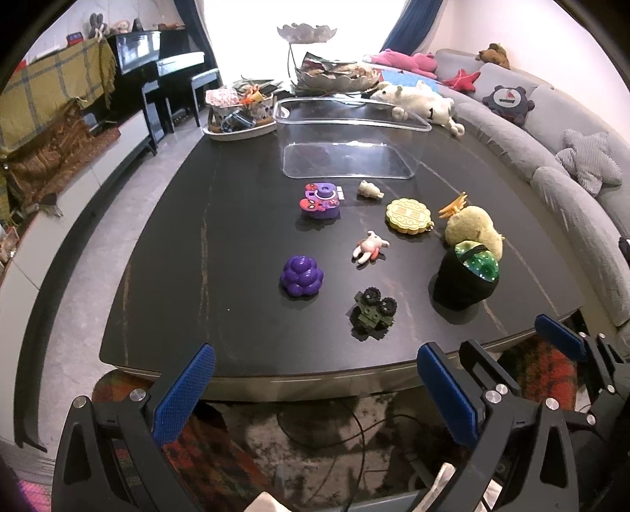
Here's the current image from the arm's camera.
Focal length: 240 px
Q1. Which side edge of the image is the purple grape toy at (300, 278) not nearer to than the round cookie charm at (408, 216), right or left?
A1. right

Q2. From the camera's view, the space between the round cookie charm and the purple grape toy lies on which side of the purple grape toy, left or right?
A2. right

